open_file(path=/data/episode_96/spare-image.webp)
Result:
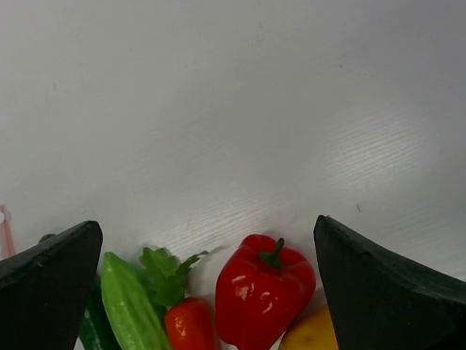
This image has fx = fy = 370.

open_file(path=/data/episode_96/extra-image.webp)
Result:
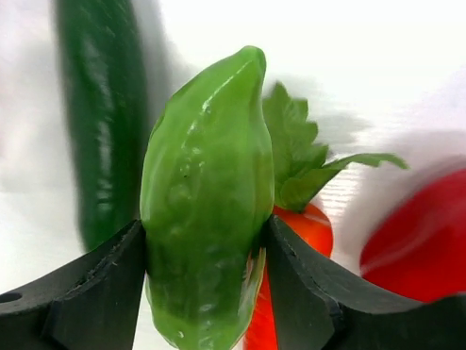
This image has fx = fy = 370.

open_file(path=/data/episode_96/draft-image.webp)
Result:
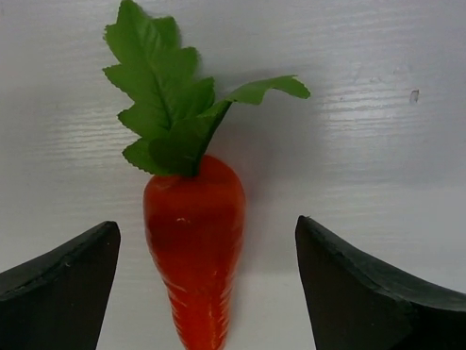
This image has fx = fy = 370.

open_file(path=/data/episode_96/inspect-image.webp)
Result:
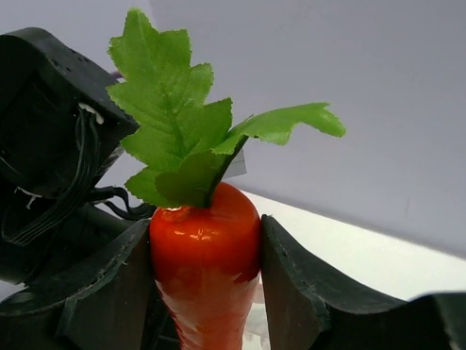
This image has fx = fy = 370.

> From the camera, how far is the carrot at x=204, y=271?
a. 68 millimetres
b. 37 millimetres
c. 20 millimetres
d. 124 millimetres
d. 124 millimetres
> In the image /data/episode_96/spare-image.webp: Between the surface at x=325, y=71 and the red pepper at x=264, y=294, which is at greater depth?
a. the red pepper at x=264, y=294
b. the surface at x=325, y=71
b. the surface at x=325, y=71
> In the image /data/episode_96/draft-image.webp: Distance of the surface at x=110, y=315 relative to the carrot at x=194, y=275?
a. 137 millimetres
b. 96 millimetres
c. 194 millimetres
b. 96 millimetres
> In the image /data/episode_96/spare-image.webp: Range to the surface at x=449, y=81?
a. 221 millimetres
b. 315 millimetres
b. 315 millimetres
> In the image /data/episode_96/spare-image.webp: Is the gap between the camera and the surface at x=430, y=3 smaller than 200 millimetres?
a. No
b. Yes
a. No
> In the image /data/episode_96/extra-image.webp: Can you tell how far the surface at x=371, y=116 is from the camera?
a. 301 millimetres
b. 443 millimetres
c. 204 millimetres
c. 204 millimetres
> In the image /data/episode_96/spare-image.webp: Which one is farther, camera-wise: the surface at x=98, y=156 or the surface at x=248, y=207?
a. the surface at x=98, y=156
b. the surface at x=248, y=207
a. the surface at x=98, y=156
